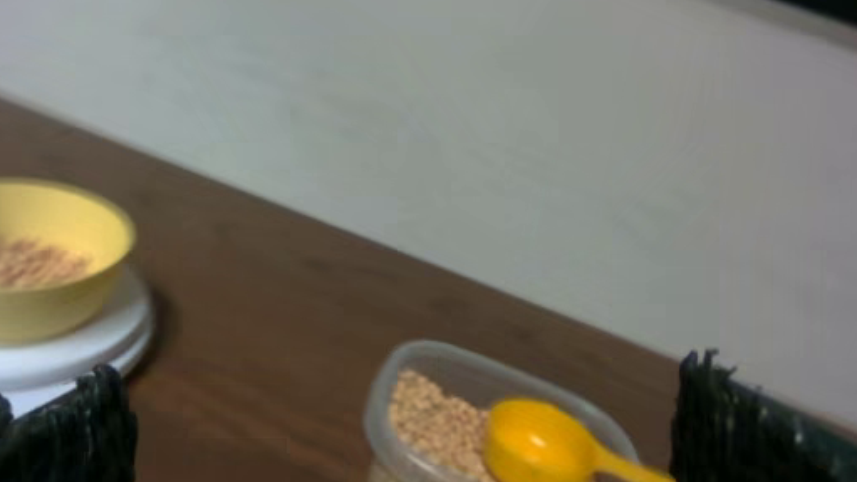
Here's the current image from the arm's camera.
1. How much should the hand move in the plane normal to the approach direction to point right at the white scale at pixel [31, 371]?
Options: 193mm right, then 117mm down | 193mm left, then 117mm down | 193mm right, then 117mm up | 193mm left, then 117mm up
193mm left, then 117mm down
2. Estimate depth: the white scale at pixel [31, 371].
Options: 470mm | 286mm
286mm
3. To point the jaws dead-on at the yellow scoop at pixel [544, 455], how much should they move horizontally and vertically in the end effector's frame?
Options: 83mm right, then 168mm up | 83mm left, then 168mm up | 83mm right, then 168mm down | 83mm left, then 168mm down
83mm right, then 168mm down
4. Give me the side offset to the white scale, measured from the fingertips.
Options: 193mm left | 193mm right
193mm left
